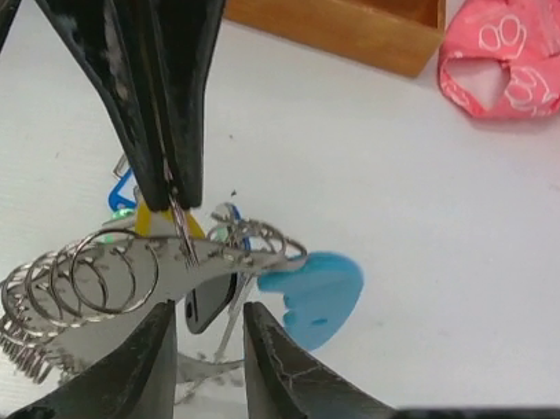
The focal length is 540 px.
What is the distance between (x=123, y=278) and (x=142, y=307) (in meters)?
0.012

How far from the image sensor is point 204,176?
36.9 cm

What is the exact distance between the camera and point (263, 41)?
1.505 ft

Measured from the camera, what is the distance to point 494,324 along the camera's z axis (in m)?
0.372

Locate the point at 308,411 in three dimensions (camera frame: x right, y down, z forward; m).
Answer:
(0.004, 0.029, 0.076)

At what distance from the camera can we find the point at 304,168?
39.8 centimetres

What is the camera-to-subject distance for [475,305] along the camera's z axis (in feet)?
1.234

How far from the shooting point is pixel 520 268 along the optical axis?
1.331 feet

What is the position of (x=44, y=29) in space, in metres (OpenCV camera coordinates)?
(-0.178, -0.137, 0.399)

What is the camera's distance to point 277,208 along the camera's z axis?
0.372 m

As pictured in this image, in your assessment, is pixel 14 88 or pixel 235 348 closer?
pixel 235 348

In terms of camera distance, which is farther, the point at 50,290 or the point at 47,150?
the point at 47,150

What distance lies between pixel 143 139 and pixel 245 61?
348 mm

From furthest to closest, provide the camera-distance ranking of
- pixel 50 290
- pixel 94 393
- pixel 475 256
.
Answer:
1. pixel 475 256
2. pixel 50 290
3. pixel 94 393

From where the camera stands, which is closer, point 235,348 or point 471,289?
point 235,348

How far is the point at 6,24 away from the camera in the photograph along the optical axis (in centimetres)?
39.3

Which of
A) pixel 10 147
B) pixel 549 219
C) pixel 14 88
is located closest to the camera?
pixel 10 147

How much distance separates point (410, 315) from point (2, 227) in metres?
0.263

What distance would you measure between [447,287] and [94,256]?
11.73 inches

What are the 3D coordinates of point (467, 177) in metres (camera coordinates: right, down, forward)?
(0.144, -0.024, 0.440)

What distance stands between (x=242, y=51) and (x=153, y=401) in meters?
0.394

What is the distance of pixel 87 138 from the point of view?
0.357 m

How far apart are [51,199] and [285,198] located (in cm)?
15.6
